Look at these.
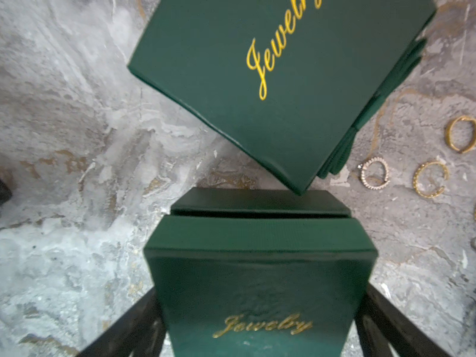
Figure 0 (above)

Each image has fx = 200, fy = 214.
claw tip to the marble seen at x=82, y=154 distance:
0.124 m.
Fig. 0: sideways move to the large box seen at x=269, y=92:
Right: 0.001 m.
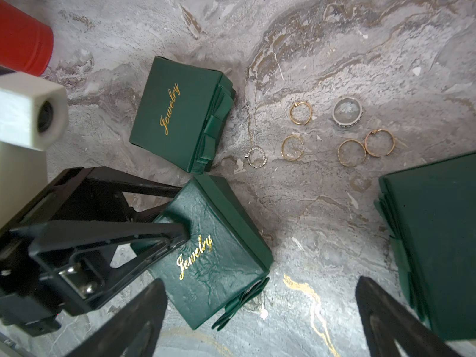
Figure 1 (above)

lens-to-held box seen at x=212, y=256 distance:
0.148 m.
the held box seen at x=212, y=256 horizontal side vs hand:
Left.
